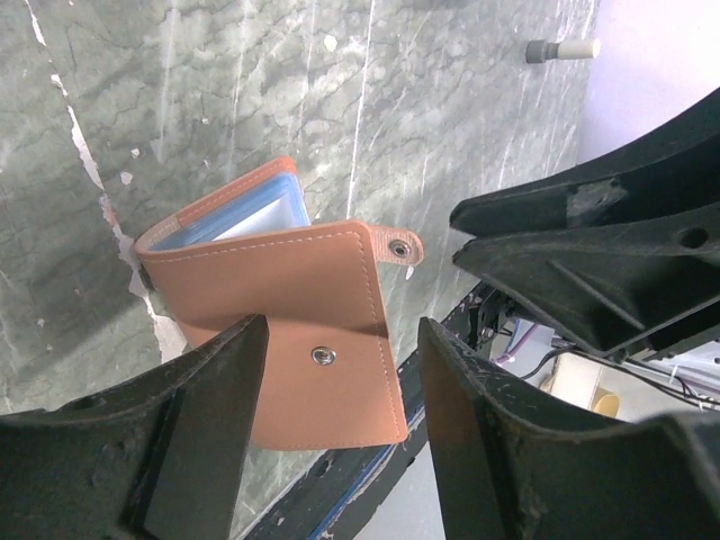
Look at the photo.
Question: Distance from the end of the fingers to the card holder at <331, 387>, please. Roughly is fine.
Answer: Something like 3 cm.

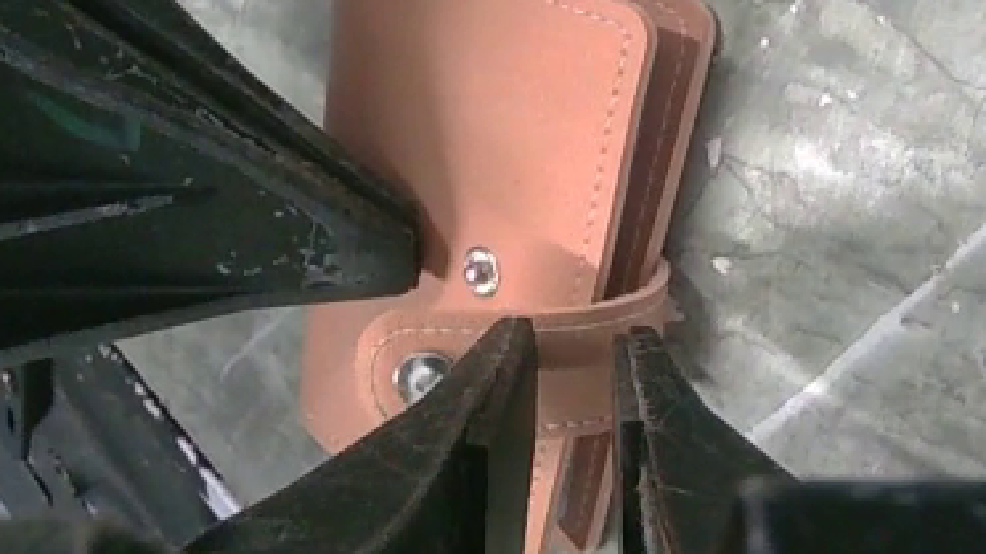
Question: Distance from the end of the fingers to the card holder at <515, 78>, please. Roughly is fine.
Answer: Something like 4 cm.

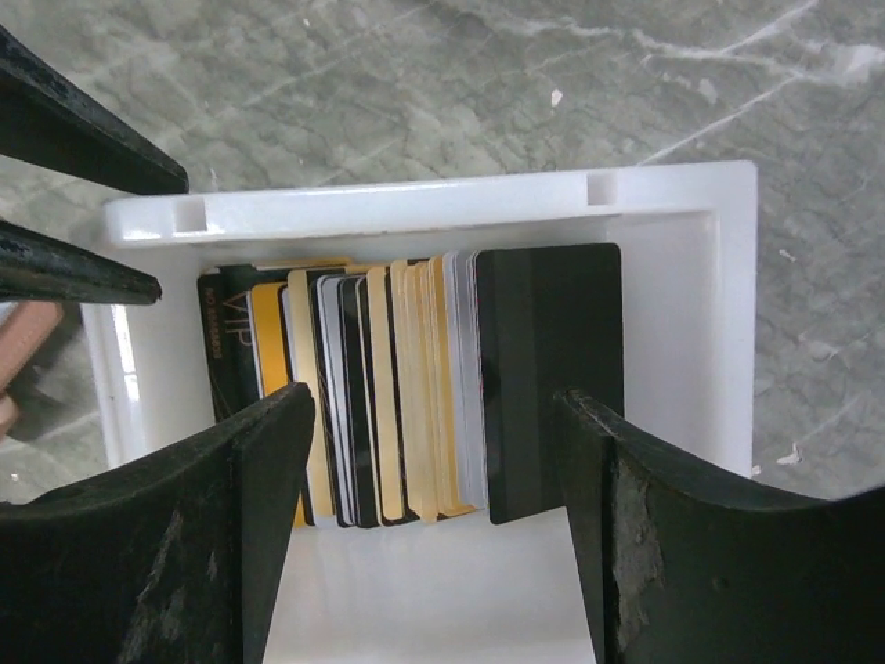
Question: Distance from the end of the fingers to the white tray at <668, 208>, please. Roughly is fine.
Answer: Something like 7 cm.

